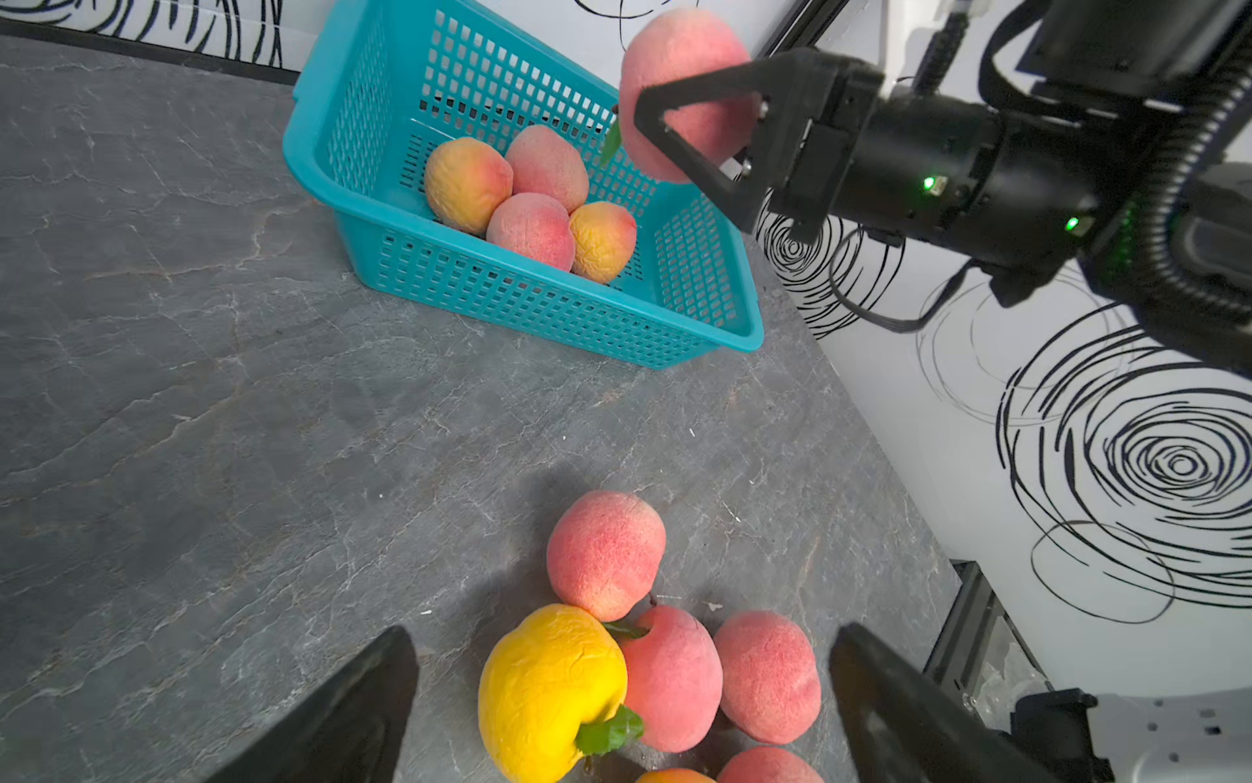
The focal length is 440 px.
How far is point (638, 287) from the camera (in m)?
0.489
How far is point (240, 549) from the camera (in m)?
0.230
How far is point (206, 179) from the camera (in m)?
0.299
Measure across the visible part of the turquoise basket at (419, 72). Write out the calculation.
Real size: about 36.1 cm
Opposite edges: (296, 108), (741, 236)
Size in the image = sqrt((741 - 296)^2 + (236 - 108)^2) = 463 px
